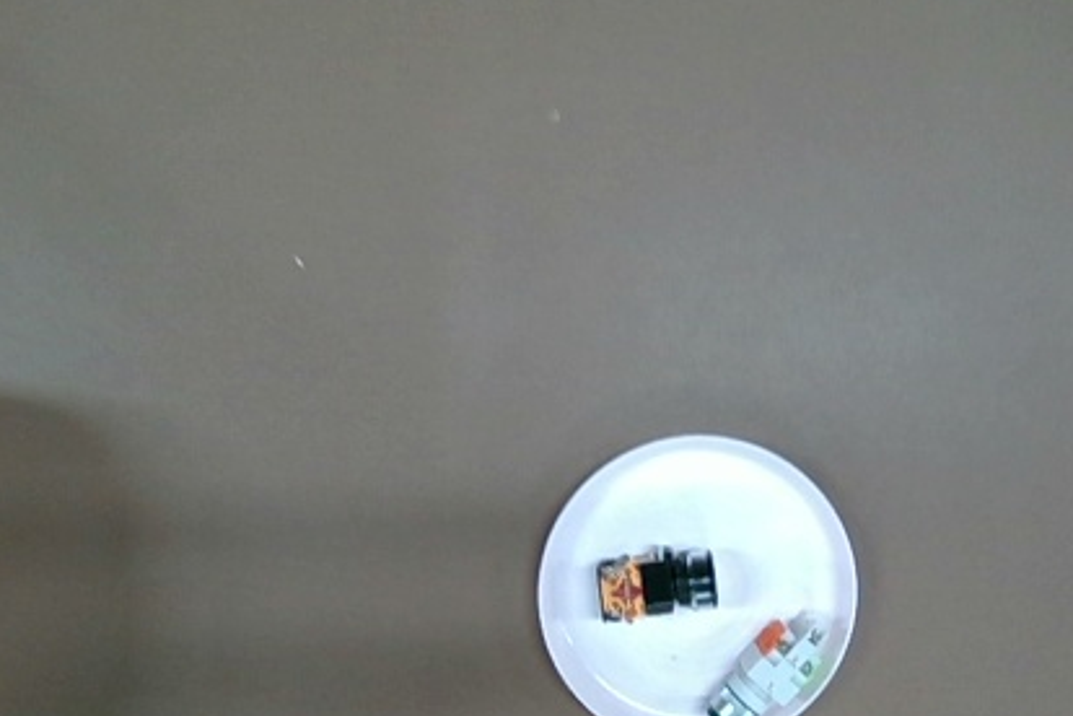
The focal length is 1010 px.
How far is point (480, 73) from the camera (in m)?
0.56
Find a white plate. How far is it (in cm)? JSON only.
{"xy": [726, 496], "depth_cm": 58.8}
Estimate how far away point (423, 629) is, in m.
0.60
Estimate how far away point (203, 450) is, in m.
0.58
